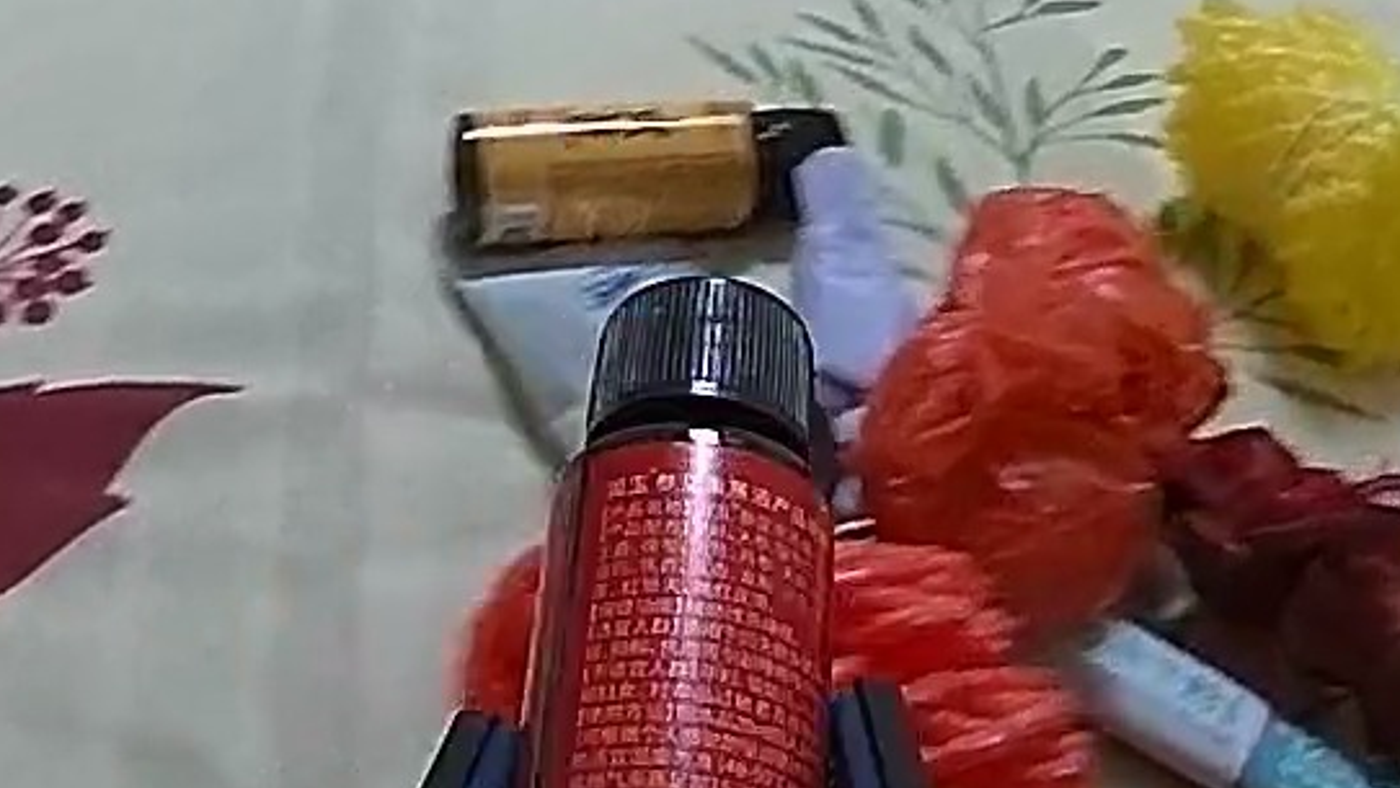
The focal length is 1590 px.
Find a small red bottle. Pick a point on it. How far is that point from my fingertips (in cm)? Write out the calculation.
Where the fingertips would meet: pixel (655, 772), depth ≈ 13.1 cm
Small red bottle: pixel (683, 657), depth ≈ 10.9 cm
Forward = object depth − fingertip depth = 10.9 − 13.1 = -2.2 cm
Right of the fingertips ≈ 0.2 cm
Down from the fingertips ≈ -1.4 cm
Total distance = √(forward² + right² + down²) = √((-2.2)² + 0.2² + (-1.4)²) = 2.6 cm
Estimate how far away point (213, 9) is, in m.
0.33
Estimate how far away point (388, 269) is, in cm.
27.5
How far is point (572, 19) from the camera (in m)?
0.34
